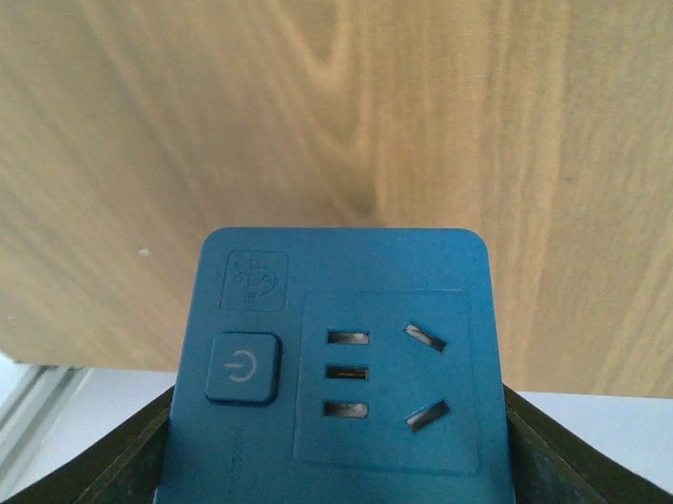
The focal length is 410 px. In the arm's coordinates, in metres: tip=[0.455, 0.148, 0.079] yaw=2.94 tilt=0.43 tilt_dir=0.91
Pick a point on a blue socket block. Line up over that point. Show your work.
Blue socket block: at (340, 382)
Where the gripper would land: (374, 218)
Offset right in the picture ~ 0.002 m
Offset up in the picture ~ 0.025 m, ignoring height (the point only appears below the landing spot because of the viewpoint)
Picture right, in the arm's axes = (cos(yaw), sin(yaw)) = (cos(2.94), sin(2.94)) = (-0.980, 0.200)
Picture up, in the arm's axes = (-sin(yaw), cos(yaw)) = (-0.200, -0.980)
Move = offset right * picture right + offset up * picture up = 0.002 * (-0.980, 0.200) + 0.025 * (-0.200, -0.980) = (-0.007, -0.024) m
New position = tip + move = (0.455, 0.148) + (-0.007, -0.024) = (0.448, 0.124) m
Distance to move = sqrt((-0.007)**2 + (-0.024)**2) = 0.025 m
Lined up before the move (within 0.02 m)? 0.025 >= 0.02, so no
